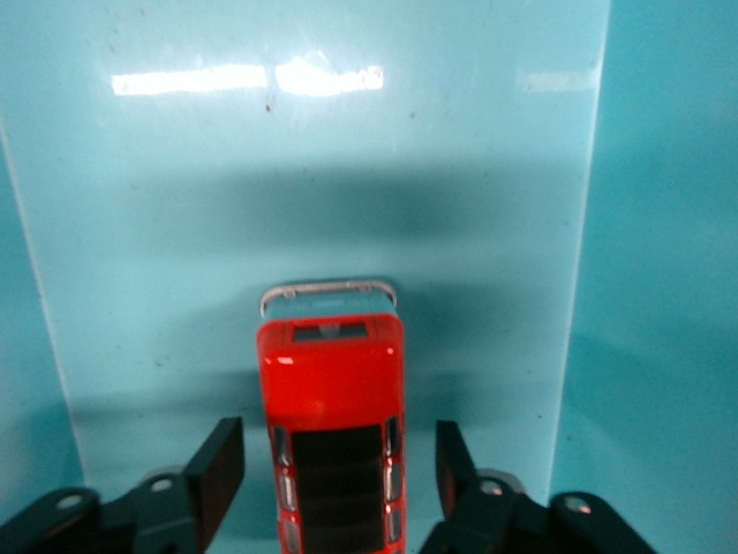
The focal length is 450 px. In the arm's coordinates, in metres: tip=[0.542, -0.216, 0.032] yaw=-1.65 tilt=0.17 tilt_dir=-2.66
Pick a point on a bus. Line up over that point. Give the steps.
Bus: pixel (333, 427)
Where the gripper would land: (342, 441)
Error right in the image ≈ -0.003 m
Error up in the image ≈ 0.019 m
Image right, in the arm's axes = (cos(yaw), sin(yaw)) = (cos(-1.65), sin(-1.65)) = (-0.079, -0.997)
Image up, in the arm's axes = (-sin(yaw), cos(yaw)) = (0.997, -0.079)
Move = error right * image right + error up * image up = -0.003 * (-0.079, -0.997) + 0.019 * (0.997, -0.079) = (0.019, 0.001) m
New position = tip + move = (0.542, -0.216) + (0.019, 0.001) = (0.561, -0.215) m
Length of the move = sqrt(0.019^2 + 0.001^2) = 0.019 m
Already lined up (within 0.02 m)? 0.019 < 0.02, so yes
